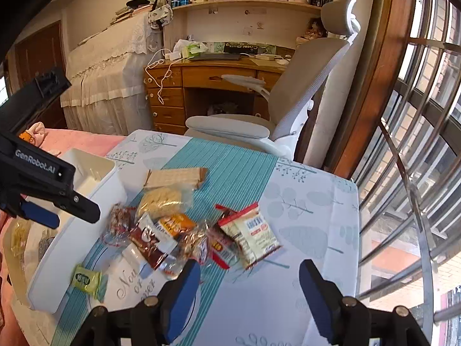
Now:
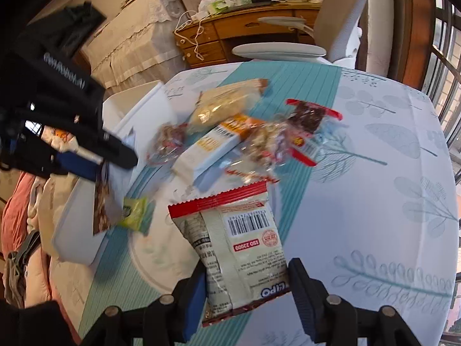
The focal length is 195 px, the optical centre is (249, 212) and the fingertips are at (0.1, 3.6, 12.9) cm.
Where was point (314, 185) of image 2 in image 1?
[226, 285]
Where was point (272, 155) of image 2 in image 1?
[197, 260]
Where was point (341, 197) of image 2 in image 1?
[246, 295]
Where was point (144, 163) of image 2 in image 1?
[97, 237]
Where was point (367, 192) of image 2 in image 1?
[266, 292]
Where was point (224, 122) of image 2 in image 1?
[162, 219]
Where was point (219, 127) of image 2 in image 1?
[158, 224]
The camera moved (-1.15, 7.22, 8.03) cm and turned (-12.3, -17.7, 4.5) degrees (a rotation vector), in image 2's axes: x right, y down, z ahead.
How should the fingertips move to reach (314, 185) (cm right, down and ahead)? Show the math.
Match in image 1: (226, 285)
Lens distortion: too large to triangulate
Depth ≈ 19.5 cm
Right of the camera ≈ 6.7 cm
Down from the camera ≈ -2.8 cm
Offset = (right, down, depth) - fingertips = (6.7, -2.8, 19.5) - (0.1, 3.6, 12.9) = (6.6, -6.4, 6.6) cm
Is that point where the fingertips would close? no
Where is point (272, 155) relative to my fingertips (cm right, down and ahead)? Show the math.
Match in image 1: (197, 260)
Lens distortion: too large to triangulate
Depth ≈ 19.3 cm
Right of the camera ≈ 2.3 cm
Down from the camera ≈ -5.8 cm
Offset = (right, down, depth) - fingertips = (2.3, -5.8, 19.3) - (0.1, 3.6, 12.9) = (2.2, -9.4, 6.4) cm
Is that point where the fingertips would close? no
